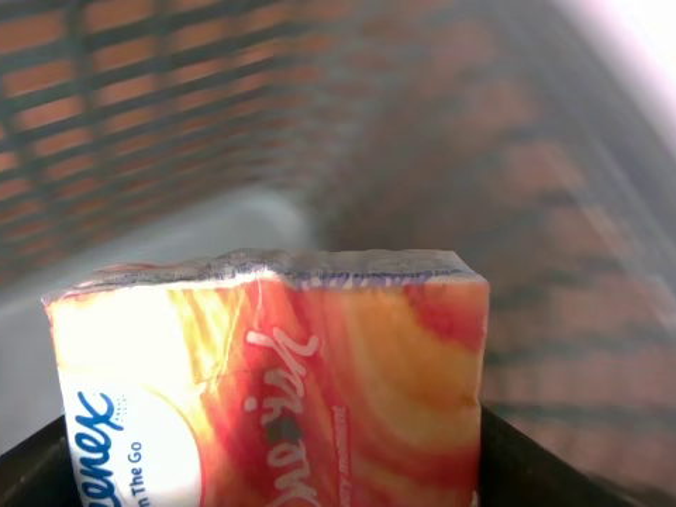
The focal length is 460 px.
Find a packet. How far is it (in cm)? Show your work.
Pixel: (268, 368)
Edges: (59, 378), (479, 378)
Apparent size = 479 - 59 = 420 px
Actual size ≈ 5.9 cm
Distance from the camera = focal length × actual size / apparent size = 460 × 5.9 / 420 = 6.5 cm
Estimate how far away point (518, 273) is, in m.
0.241
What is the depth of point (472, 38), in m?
0.203
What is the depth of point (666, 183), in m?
0.168
